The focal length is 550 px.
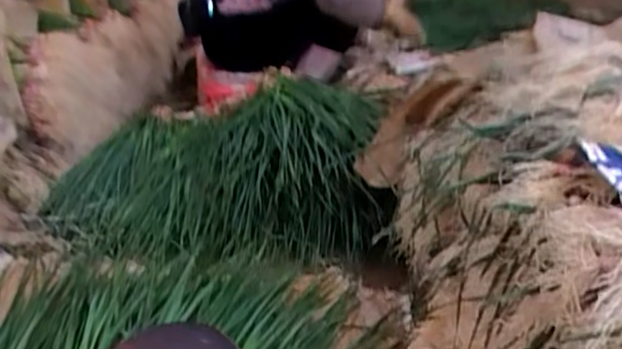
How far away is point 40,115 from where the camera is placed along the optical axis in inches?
52.10

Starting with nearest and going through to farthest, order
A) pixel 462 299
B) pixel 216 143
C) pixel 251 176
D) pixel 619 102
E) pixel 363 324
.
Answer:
pixel 619 102 → pixel 462 299 → pixel 363 324 → pixel 251 176 → pixel 216 143

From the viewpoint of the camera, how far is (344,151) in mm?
1159

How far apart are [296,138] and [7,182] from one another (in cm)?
65.6

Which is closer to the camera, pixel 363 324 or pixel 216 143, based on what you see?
pixel 363 324

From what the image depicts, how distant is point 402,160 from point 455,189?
1.090 feet

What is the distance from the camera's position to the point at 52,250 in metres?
1.11

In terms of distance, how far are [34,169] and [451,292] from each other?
105.8cm

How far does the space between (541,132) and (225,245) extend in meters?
0.73

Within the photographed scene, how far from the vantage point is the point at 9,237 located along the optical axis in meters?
1.14

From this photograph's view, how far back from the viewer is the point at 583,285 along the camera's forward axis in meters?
0.47

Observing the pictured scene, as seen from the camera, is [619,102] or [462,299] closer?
[619,102]

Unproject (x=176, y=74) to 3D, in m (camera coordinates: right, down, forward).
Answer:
(-0.486, -0.362, 1.983)

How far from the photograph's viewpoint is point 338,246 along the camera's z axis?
1.26m

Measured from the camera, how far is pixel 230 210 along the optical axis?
1.20m

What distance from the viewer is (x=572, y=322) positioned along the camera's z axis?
46.1 centimetres

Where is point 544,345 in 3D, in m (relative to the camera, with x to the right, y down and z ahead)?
(0.209, 0.154, 0.494)

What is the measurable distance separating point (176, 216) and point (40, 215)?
0.30 m

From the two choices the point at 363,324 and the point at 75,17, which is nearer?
the point at 363,324

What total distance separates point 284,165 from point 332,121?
0.860 ft

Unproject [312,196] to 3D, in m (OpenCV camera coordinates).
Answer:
(0.004, 0.050, 1.236)

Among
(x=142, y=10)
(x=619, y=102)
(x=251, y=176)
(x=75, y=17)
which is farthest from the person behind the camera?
(x=142, y=10)

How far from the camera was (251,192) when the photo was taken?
3.891 ft
